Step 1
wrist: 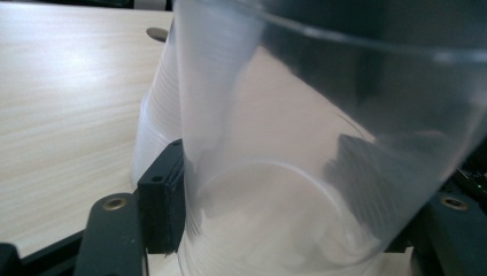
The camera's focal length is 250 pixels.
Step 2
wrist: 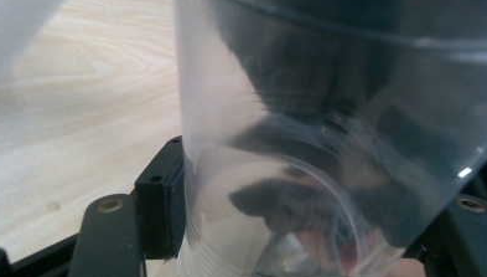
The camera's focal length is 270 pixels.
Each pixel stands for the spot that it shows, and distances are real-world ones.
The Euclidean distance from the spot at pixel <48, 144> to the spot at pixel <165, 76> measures 15.1 cm.
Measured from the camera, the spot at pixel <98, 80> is 21.7 cm away.
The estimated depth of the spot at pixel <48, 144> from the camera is 16.6 cm.
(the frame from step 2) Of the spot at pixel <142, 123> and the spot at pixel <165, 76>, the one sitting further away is the spot at pixel <165, 76>.
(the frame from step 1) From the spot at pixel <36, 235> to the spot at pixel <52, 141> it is 9.0 cm.
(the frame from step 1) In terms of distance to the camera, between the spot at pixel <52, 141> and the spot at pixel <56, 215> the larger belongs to the spot at pixel <52, 141>.
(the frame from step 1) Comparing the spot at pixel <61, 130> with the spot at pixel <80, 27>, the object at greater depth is the spot at pixel <80, 27>.
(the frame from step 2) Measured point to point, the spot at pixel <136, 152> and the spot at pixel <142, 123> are 3.0 cm apart.
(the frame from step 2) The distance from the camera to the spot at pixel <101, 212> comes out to 6.6 cm.
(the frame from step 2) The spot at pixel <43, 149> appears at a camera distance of 16.3 cm.
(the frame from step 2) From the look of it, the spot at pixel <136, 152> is 22.0 cm from the camera.
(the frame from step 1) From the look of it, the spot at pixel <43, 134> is 23.3 cm from the camera.
